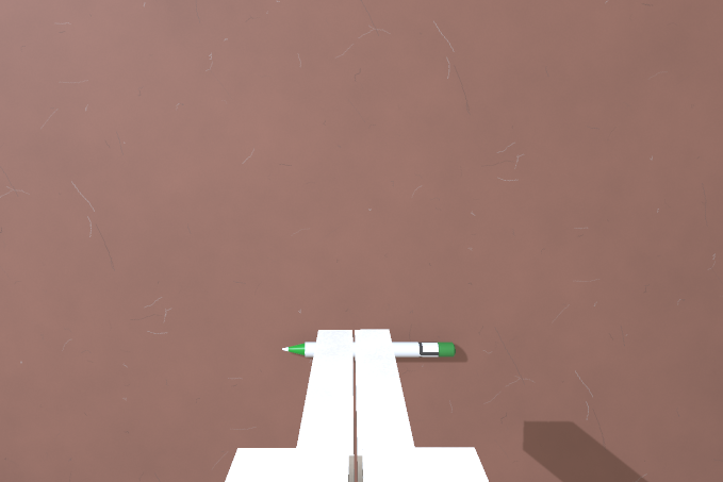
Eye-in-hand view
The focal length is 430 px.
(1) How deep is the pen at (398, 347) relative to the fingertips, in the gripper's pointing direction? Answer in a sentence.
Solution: For the fingertips to be even with the pen at (398, 347), the arm must advance 8.7 centimeters.
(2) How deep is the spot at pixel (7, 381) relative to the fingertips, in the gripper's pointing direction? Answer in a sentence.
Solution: For the fingertips to be even with the spot at pixel (7, 381), the arm must advance 8.4 centimeters.
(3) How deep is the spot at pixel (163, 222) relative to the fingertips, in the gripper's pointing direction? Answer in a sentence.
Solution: For the fingertips to be even with the spot at pixel (163, 222), the arm must advance 8.9 centimeters.
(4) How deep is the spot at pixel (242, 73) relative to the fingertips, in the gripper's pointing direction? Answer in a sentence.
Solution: For the fingertips to be even with the spot at pixel (242, 73), the arm must advance 9.2 centimeters.
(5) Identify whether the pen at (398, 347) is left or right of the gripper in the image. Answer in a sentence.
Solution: To reach the pen at (398, 347), the hand has to go right.
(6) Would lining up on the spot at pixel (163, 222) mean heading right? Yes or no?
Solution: No
